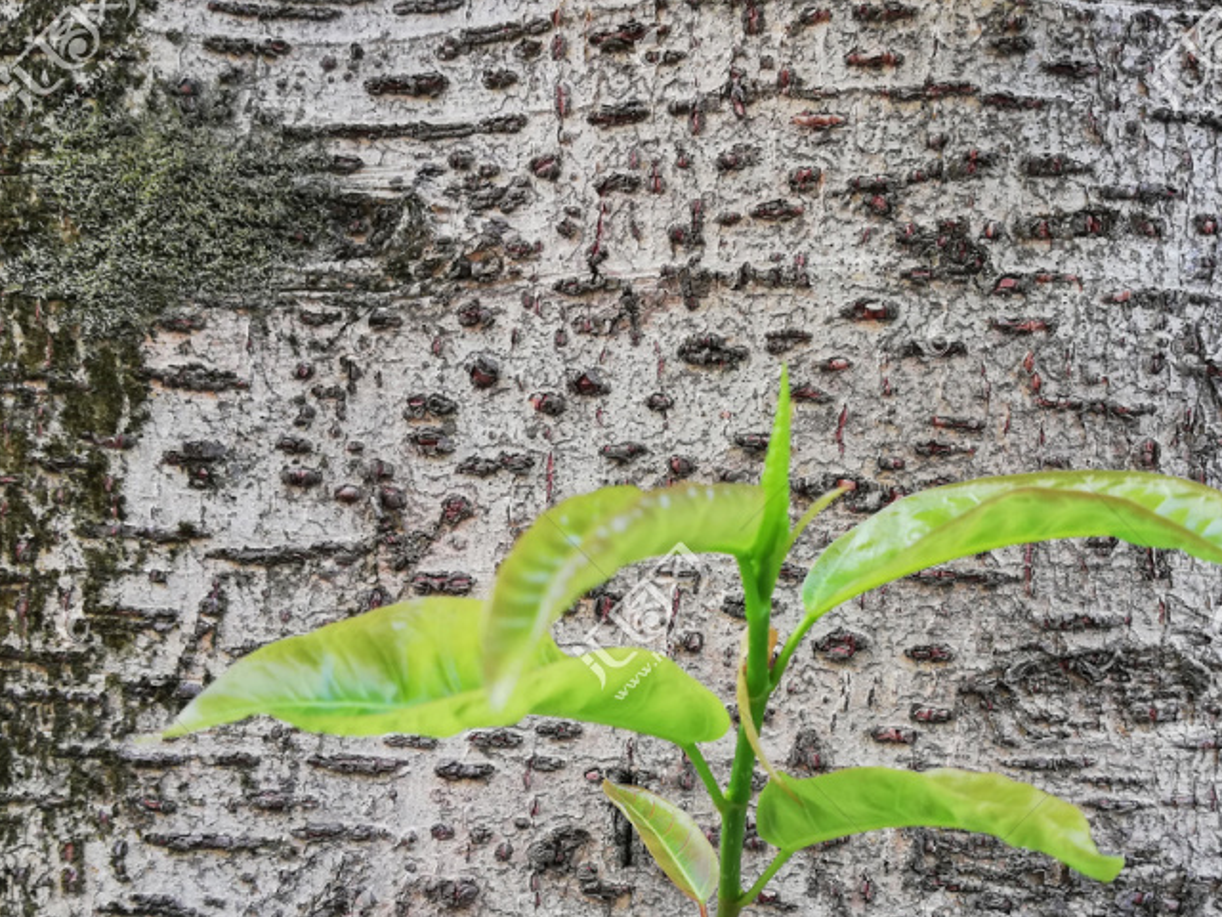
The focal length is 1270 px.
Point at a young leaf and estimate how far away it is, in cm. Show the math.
Location: (447, 682)
Edge pixels: (191, 702), (722, 705)
Span in pixels = sqrt((722 - 191)**2 + (705 - 702)**2) = 531 px
True span ~ 8.2 cm
Distance = focal length * true span / span in pixels = 1270 * 8.2 / 531 = 19.6 cm
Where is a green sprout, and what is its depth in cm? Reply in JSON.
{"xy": [669, 705], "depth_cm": 21.7}
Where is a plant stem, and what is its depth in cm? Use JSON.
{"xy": [743, 767], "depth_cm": 23.1}
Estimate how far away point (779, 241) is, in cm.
28.6
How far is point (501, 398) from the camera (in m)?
0.29
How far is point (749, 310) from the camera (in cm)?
28.7
